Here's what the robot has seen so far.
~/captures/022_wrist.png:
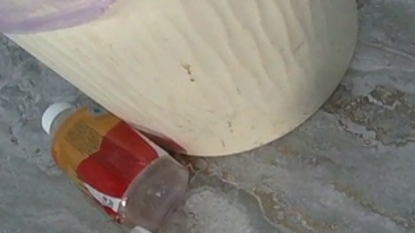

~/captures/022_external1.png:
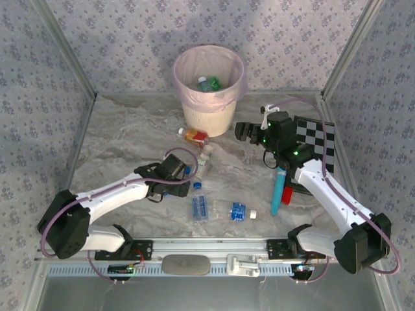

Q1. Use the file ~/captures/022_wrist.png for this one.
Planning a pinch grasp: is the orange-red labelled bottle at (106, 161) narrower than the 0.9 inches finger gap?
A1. no

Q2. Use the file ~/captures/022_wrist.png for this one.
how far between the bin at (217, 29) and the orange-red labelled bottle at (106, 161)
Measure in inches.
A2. 5.7 inches

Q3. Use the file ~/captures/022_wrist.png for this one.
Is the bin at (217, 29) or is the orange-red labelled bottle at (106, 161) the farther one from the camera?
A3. the orange-red labelled bottle

